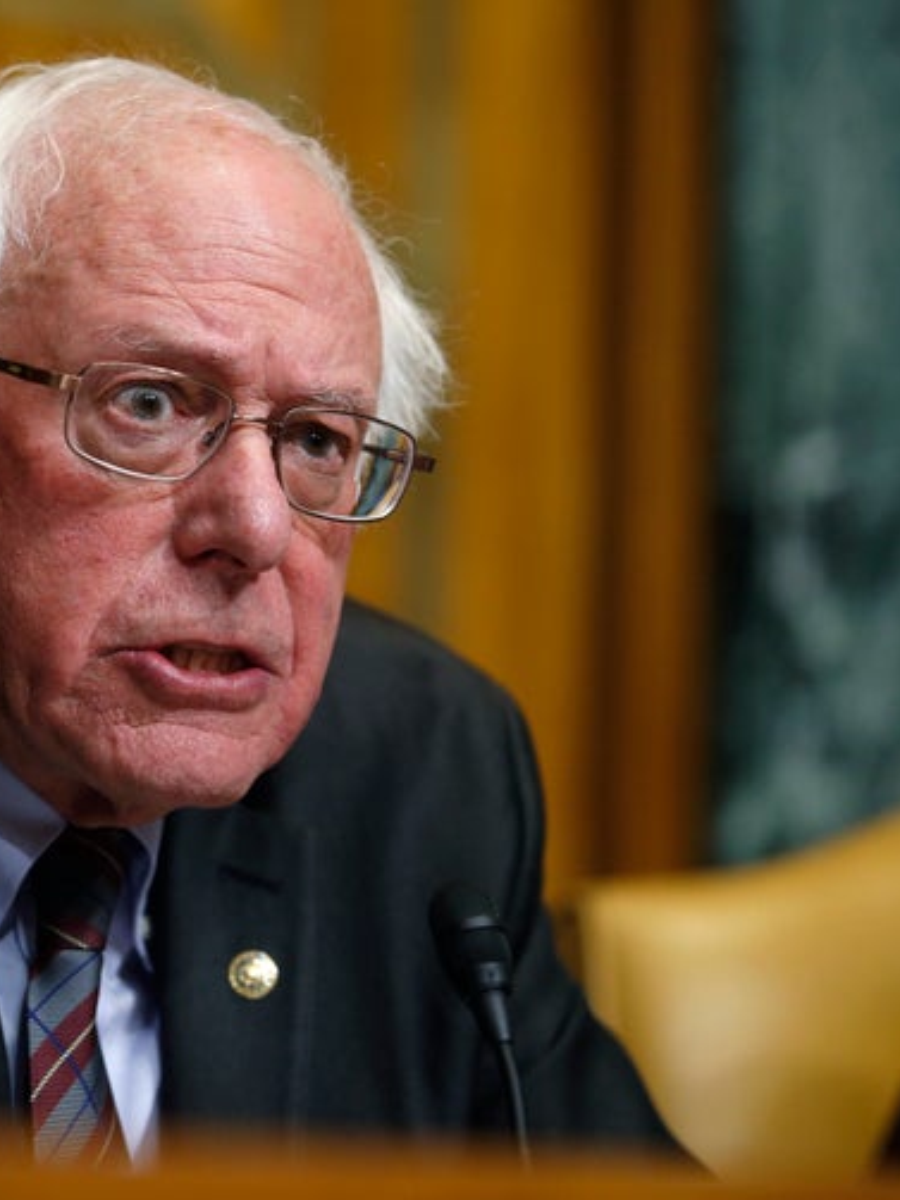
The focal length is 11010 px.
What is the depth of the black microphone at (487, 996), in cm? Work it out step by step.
Edges: (429, 904), (529, 1154)
Real span across the line of sight ≈ 8.0 cm
Span in pixels = √((529 - 429)² + (1154 - 904)²) = 269 px
Depth = focal length × real span / span in pixels = 11010 × 8.0 / 269 = 327.4 cm
